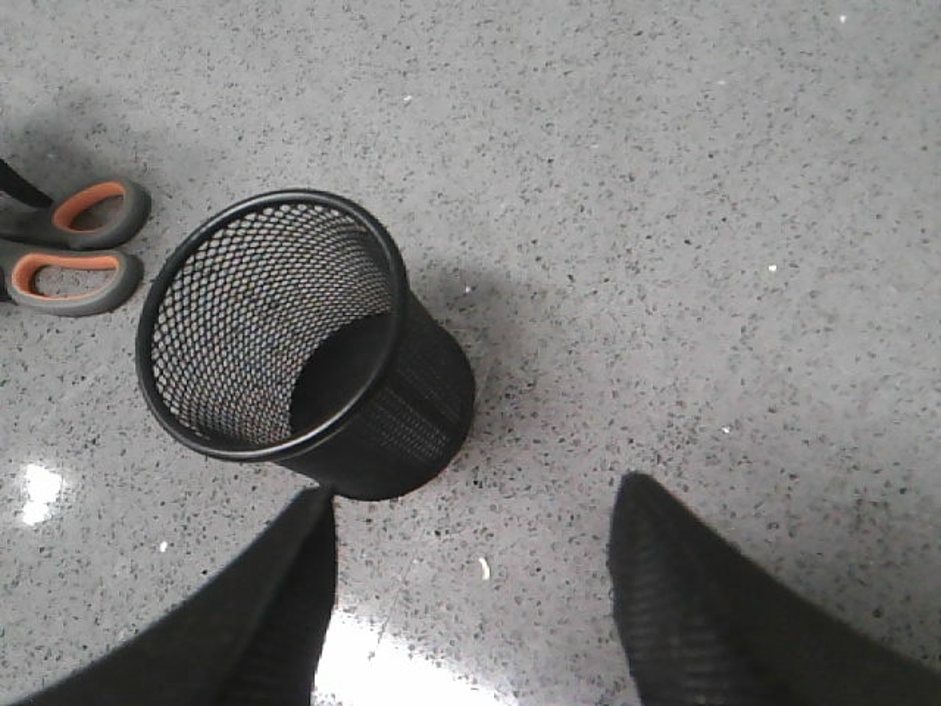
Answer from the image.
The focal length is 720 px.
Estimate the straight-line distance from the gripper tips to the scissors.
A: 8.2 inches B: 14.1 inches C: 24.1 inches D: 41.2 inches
B
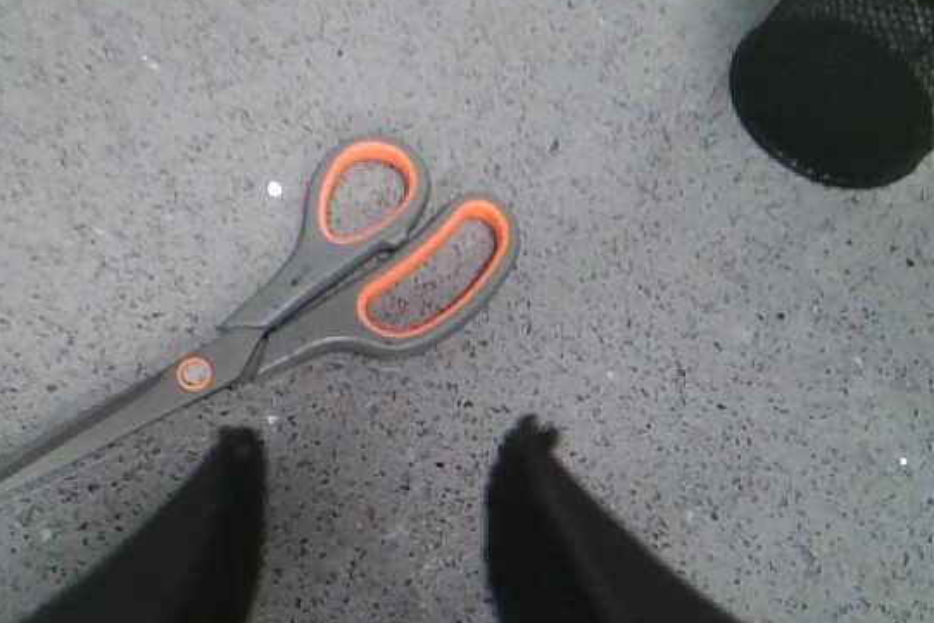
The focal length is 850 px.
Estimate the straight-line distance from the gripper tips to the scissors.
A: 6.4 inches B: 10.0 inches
A
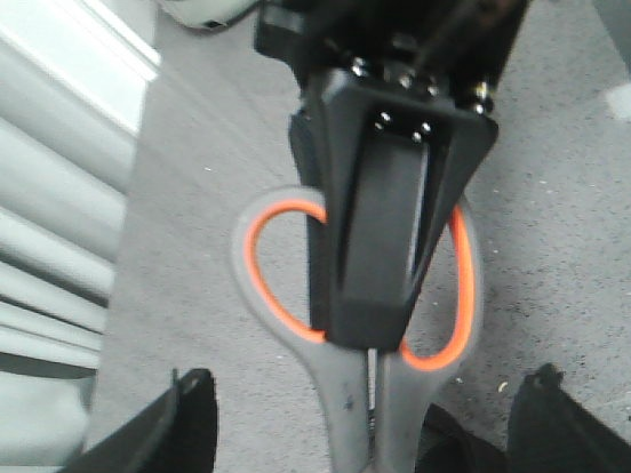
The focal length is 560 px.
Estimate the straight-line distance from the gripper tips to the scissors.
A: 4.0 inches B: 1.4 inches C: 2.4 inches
C
